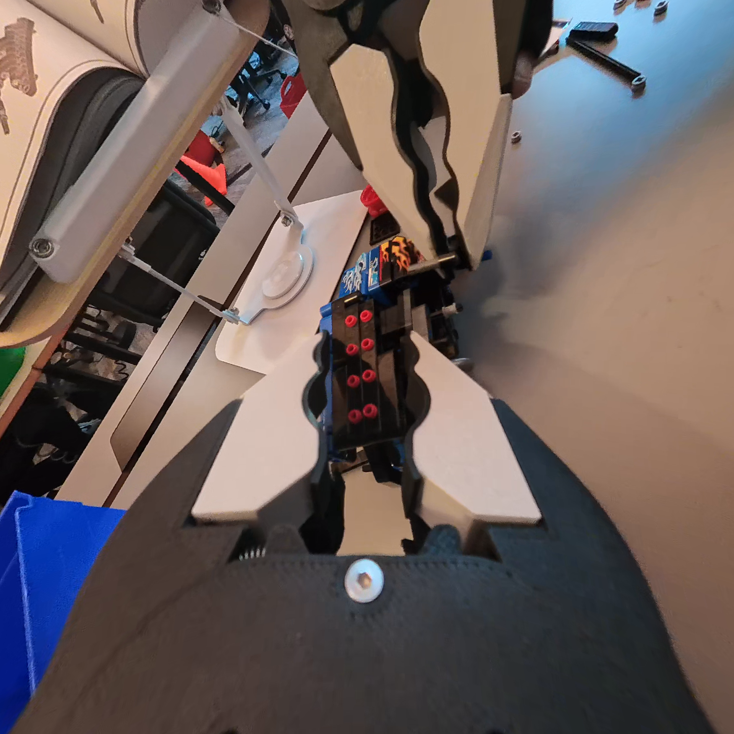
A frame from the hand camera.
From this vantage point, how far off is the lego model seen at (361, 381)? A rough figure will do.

Close to 13 cm.

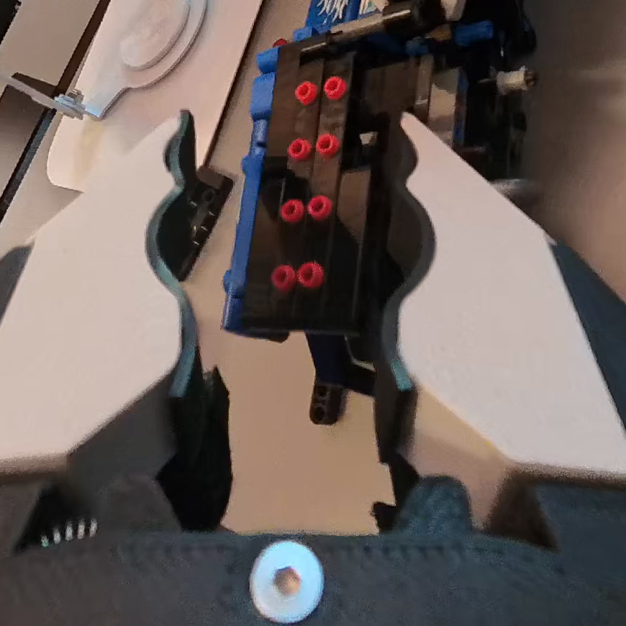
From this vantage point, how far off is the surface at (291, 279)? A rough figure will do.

Close to 14 cm.

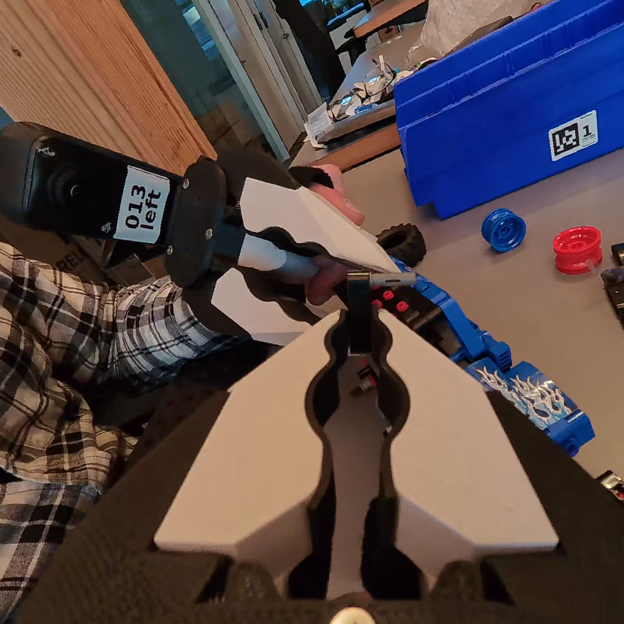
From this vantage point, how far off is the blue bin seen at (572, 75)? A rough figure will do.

Close to 34 cm.

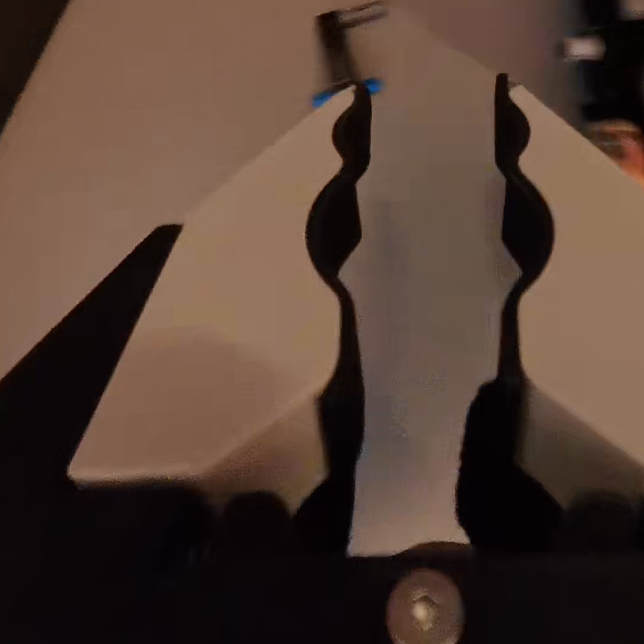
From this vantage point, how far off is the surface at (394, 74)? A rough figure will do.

Close to 22 cm.

